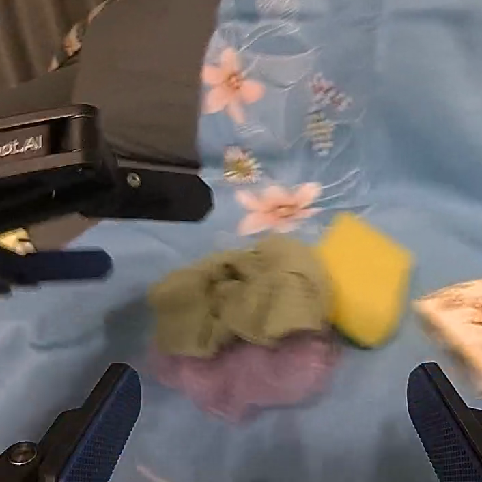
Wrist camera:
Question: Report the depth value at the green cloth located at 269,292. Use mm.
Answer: Roughly 204 mm.

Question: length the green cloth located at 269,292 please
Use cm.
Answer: close to 9.0 cm

